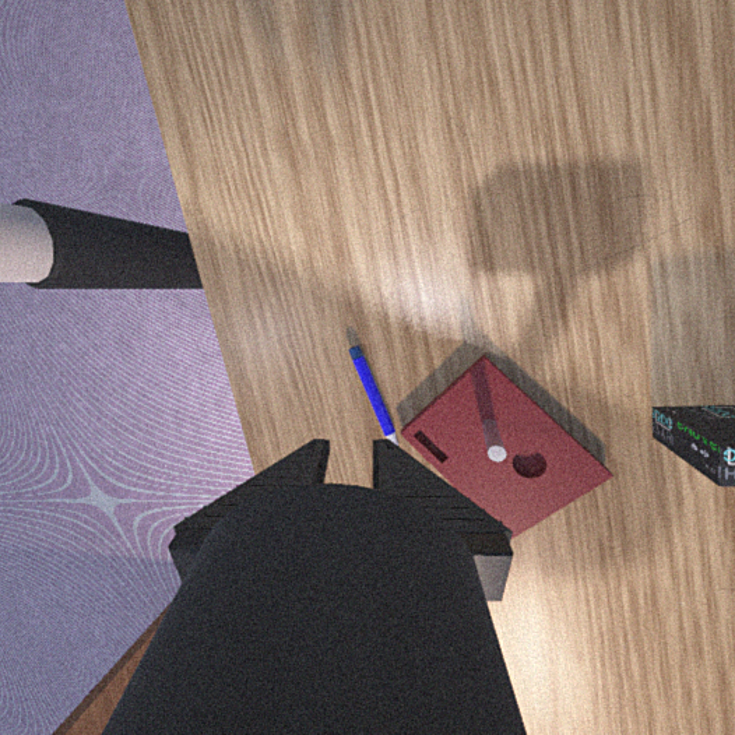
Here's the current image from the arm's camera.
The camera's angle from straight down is 22 deg.
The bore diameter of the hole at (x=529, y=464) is 0.9 in.
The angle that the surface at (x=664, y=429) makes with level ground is 90 deg.
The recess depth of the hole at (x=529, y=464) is 0.3 in.
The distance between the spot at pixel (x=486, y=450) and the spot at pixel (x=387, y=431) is 2.9 in.
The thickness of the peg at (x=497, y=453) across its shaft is 0.4 in.
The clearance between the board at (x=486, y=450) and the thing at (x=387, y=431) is 0.2 in.
